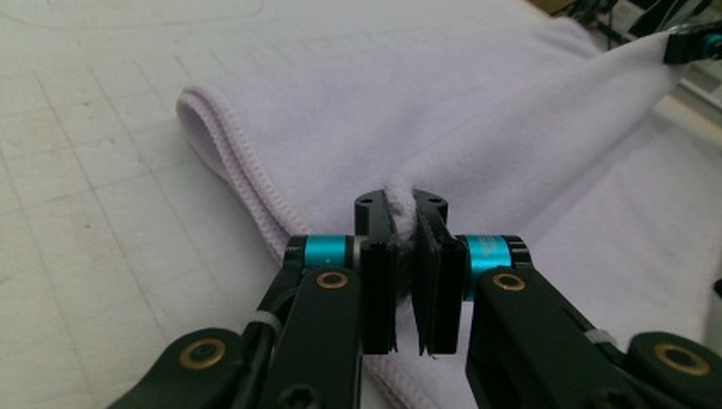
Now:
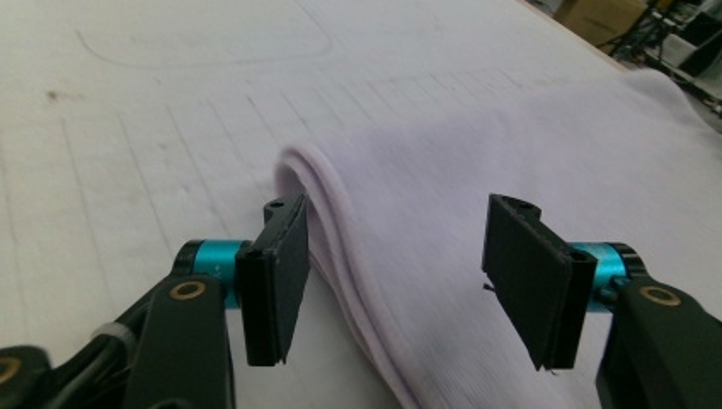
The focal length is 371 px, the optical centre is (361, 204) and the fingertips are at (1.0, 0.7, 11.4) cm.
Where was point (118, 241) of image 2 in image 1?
[41, 189]
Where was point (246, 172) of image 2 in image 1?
[173, 125]
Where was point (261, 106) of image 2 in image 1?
[189, 64]
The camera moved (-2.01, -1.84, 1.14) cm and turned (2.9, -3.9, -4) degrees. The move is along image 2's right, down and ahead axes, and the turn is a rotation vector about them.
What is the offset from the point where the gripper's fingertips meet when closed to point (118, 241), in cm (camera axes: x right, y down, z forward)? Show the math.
In image 1: (41, 189)
Lens distortion: small
With the camera's turn undone = (41, 189) rotated by (-2.9, 3.9, 4) degrees = (84, 188)
Disparity in y = 188 - 241 = -53 px
Pixels from centre = 188 - 204 = -16 px
Depth = (focal length × move down - pixels from centre × move ahead) / disparity = (371 × (-1.84) - (-16) × 1.14) / (-53) = (-682.64 - (-18.24)) / (-53) = -664.4 / (-53) = 12.5 cm
Right of the camera = (x - centre x) × depth / focal length = (118 - 361) × 12.5 / 371 = -8.2 cm
Down from the camera = (y - centre y) × depth / focal length = (241 - 204) × 12.5 / 371 = 1.2 cm
From the fingertips = (right, down, depth) - fingertips = (-8.2, 1.2, 12.5) - (1.0, 0.7, 11.4) = (-9.2, 0.5, 1.1) cm
If I closed now, would that point be between the fingertips? no
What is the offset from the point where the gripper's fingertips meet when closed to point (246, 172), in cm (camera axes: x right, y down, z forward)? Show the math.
In image 1: (173, 125)
Lens distortion: small
With the camera's turn undone = (173, 125) rotated by (-2.9, 3.9, 4) degrees = (210, 135)
Disparity in y = 135 - 172 = -37 px
Pixels from centre = 135 - 204 = -69 px
Depth = (focal length × move down - pixels from centre × move ahead) / disparity = (371 × (-1.84) - (-69) × 1.14) / (-37) = (-682.64 - (-78.66)) / (-37) = -603.98 / (-37) = 16.3 cm
Right of the camera = (x - centre x) × depth / focal length = (246 - 361) × 16.3 / 371 = -5.1 cm
Down from the camera = (y - centre y) × depth / focal length = (172 - 204) × 16.3 / 371 = -1.4 cm
From the fingertips = (right, down, depth) - fingertips = (-5.1, -1.4, 16.3) - (1.0, 0.7, 11.4) = (-6.1, -2.1, 4.9) cm
If I closed now, would that point be between the fingertips? no
